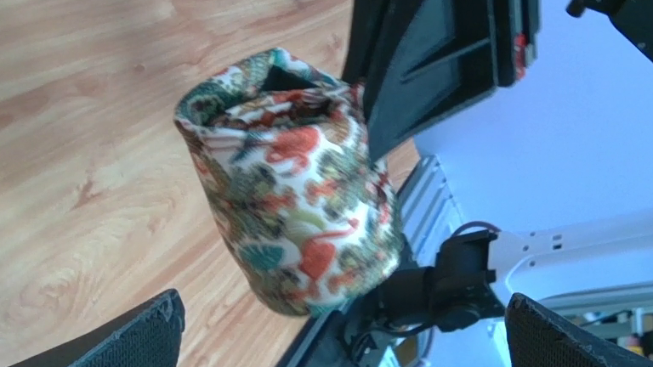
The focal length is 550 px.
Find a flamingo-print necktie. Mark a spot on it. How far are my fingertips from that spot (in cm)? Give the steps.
Where the fingertips would meet: pixel (342, 299), depth ≈ 14.9 cm
Flamingo-print necktie: pixel (259, 148), depth ≈ 16.4 cm
Forward = object depth − fingertip depth = 16.4 − 14.9 = 1.5 cm
Right of the fingertips ≈ -2.5 cm
Down from the fingertips ≈ -4.3 cm
Distance = √(forward² + right² + down²) = √(1.5² + (-2.5)² + (-4.3)²) = 5.2 cm
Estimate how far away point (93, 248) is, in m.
0.353
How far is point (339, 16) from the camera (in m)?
0.693
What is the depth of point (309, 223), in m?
0.176
